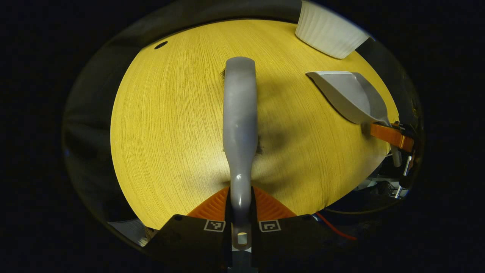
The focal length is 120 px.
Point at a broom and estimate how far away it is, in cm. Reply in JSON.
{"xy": [239, 125], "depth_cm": 11.1}
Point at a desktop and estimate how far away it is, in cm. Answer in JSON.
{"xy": [170, 114], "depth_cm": 16.3}
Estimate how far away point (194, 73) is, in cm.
17.2
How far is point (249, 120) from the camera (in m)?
0.113
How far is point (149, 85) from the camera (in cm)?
17.0
